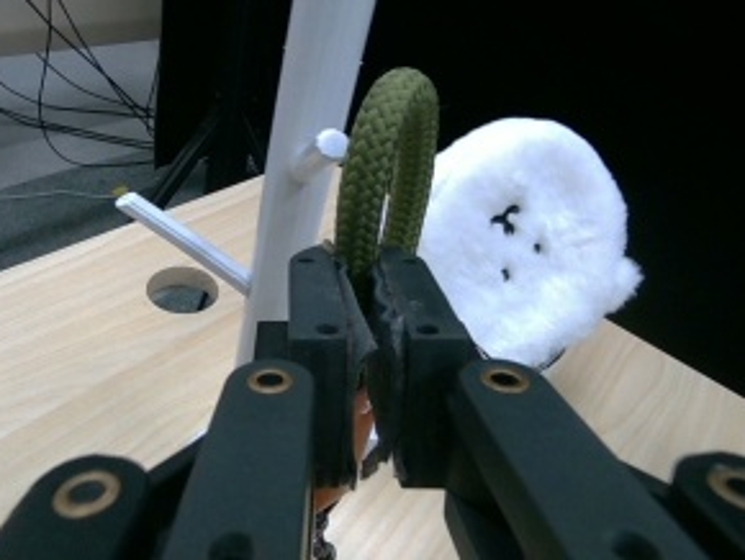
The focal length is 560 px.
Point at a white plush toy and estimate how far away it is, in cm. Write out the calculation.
Pixel: (522, 250)
Opposite edges: (463, 139), (590, 329)
Size in the image = sqrt((590 - 463)^2 + (329 - 139)^2) = 229 px
Physical size ≈ 12.7 cm
Distance from the camera = focal length * physical size / size in the image = 560 * 12.7 / 229 = 31.1 cm
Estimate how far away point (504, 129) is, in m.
0.290
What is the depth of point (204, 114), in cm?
147.5
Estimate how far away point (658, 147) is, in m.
0.735
